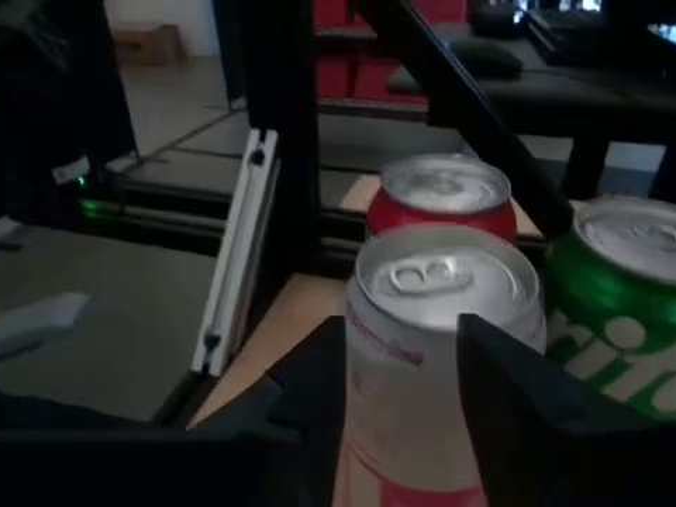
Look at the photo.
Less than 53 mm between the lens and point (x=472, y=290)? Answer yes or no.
no

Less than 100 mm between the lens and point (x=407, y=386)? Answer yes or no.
no

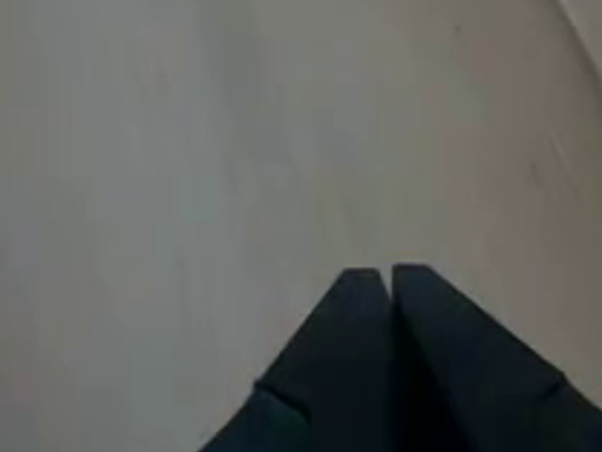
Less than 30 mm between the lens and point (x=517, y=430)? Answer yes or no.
no

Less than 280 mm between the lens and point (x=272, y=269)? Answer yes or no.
yes

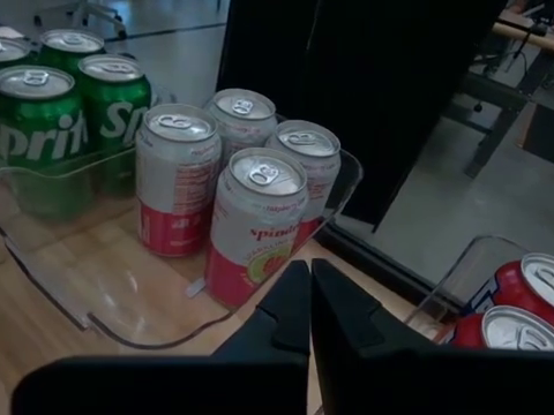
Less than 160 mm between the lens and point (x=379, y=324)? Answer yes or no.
yes

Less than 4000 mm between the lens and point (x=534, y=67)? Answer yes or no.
yes

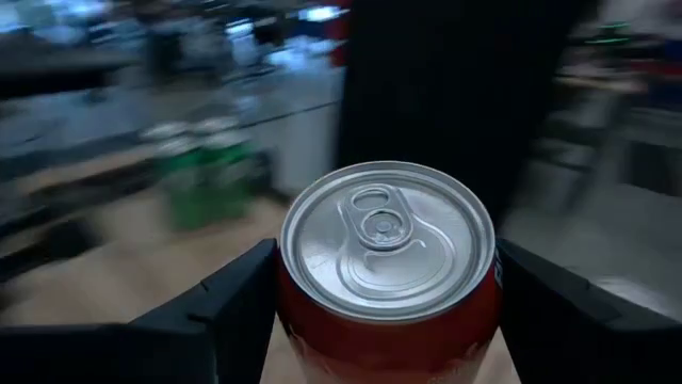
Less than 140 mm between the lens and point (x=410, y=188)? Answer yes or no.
yes

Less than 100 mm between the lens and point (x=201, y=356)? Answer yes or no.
yes

